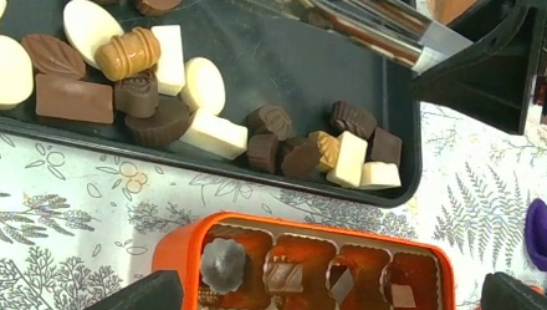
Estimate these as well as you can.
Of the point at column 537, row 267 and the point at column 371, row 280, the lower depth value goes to the point at column 371, row 280.
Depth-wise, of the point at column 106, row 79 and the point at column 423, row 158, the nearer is the point at column 106, row 79.
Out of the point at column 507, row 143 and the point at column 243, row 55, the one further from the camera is the point at column 507, row 143.
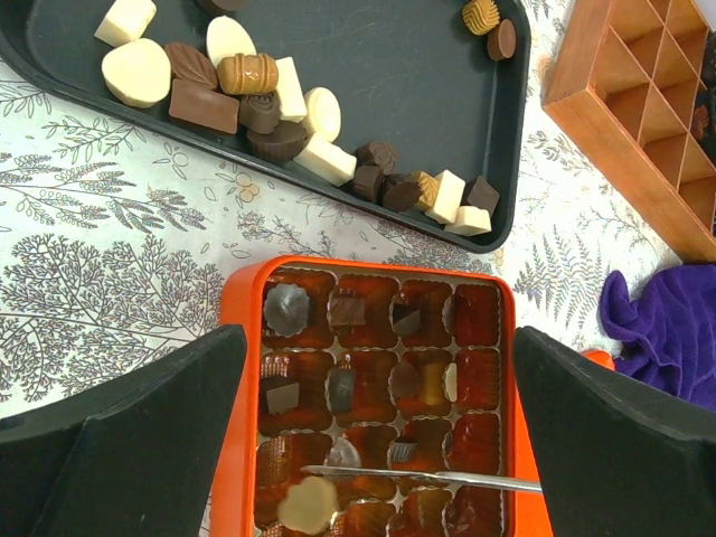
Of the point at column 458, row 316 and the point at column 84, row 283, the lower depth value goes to the point at column 84, row 283.
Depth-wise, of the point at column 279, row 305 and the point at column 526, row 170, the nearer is the point at column 279, row 305.
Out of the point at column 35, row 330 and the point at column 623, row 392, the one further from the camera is the point at column 35, row 330.
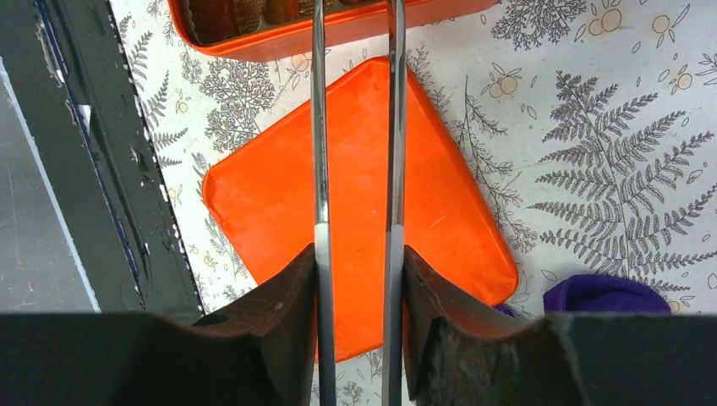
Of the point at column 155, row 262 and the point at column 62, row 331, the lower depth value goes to the point at column 62, row 331.
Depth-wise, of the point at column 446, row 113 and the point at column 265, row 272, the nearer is the point at column 446, row 113.
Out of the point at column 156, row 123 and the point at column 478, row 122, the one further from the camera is the point at column 156, row 123.
